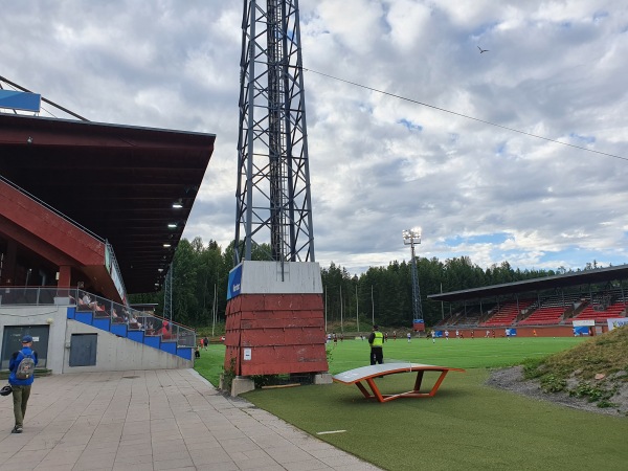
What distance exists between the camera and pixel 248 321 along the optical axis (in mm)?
13391

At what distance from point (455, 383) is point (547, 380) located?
8.84 ft

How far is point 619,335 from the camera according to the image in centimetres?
1116

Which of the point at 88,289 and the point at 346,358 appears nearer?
the point at 346,358

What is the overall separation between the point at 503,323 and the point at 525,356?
48.8 meters

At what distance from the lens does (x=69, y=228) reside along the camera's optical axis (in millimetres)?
23219

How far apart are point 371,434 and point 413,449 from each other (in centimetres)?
107

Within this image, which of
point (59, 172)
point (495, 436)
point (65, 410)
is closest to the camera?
point (495, 436)

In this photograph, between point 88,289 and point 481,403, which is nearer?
point 481,403

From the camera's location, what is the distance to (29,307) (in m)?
21.9

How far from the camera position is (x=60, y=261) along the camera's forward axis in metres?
23.8

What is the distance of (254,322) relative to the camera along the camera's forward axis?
13461 mm

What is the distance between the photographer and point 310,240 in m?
15.5

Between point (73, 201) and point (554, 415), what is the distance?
97.0ft

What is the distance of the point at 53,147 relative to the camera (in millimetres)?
20766

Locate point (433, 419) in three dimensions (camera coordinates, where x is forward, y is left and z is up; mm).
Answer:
(8211, -2118, -3247)

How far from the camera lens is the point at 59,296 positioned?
22.5 m

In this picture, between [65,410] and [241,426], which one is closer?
[241,426]

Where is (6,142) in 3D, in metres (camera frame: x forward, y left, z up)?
(20.12, 13.31, 4.01)

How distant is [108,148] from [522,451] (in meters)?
20.4

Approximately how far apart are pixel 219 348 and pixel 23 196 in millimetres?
29915

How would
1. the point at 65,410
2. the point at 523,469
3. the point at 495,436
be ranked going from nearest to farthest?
the point at 523,469 < the point at 495,436 < the point at 65,410

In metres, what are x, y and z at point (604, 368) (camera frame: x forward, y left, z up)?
(9.81, -6.14, -2.82)
